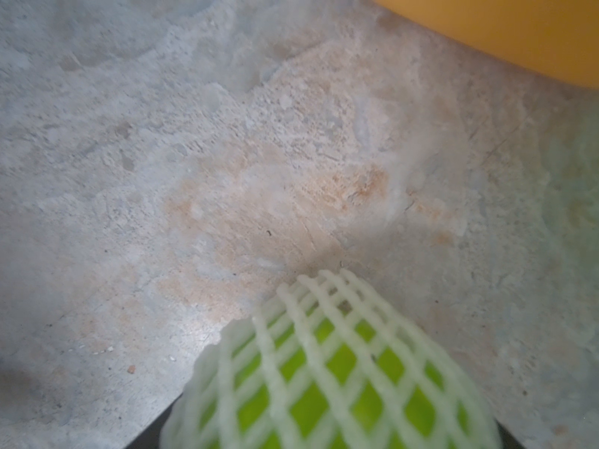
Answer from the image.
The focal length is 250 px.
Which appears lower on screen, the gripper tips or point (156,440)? point (156,440)
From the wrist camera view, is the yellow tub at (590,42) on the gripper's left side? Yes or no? no
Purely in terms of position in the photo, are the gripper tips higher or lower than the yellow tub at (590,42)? lower
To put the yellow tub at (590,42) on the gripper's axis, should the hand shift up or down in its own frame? up
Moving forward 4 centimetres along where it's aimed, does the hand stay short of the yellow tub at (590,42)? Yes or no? no
